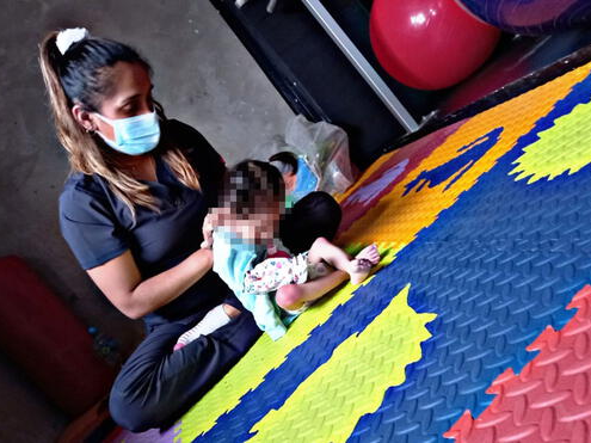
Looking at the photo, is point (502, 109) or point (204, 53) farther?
point (204, 53)

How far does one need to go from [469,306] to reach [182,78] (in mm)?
2562

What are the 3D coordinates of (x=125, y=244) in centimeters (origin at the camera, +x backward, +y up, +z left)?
(-151, -7, 49)

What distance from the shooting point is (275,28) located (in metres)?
2.86

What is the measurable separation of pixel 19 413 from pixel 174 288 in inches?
50.0

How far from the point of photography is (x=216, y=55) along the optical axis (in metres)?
3.08

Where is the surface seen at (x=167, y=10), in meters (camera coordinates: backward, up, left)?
(-2.98, 1.20, 0.72)

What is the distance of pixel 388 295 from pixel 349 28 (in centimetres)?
219

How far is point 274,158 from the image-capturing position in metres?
2.66

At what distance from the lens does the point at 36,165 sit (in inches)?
107

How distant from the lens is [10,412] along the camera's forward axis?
223 cm

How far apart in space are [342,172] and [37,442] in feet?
6.27

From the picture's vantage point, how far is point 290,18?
9.38 ft

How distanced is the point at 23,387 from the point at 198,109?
1697mm

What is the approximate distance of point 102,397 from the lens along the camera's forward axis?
247 cm

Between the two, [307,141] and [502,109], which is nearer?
[502,109]

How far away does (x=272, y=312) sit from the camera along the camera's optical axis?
58.5 inches

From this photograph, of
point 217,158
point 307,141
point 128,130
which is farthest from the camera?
point 307,141

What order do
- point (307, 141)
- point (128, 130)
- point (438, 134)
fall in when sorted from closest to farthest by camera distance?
point (128, 130) → point (438, 134) → point (307, 141)

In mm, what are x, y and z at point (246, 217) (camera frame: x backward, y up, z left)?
(-1406, 10, 131)

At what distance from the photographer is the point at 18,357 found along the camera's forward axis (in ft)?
7.75

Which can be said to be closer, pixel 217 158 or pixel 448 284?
pixel 448 284

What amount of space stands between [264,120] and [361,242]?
176cm
